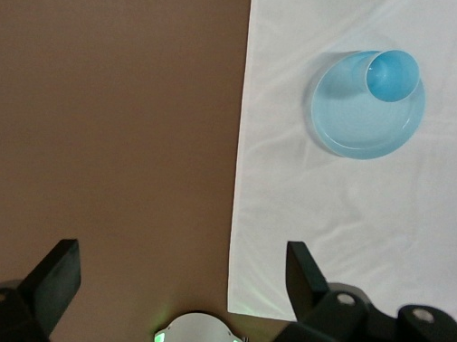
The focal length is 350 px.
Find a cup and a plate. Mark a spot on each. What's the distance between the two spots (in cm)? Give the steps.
Cup: pixel (389, 75), depth ≈ 55.4 cm
Plate: pixel (355, 126), depth ≈ 59.9 cm
Offset in the image plane ≈ 8.8 cm
Depth offset = 59.9 - 55.4 = 4.5 cm
Straight-line distance = √(offset in the image plane² + depth offset²) = √(8.8² + 4.5²) = 9.9 cm
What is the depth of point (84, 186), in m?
0.67
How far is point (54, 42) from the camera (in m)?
0.60
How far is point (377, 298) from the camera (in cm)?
68.2
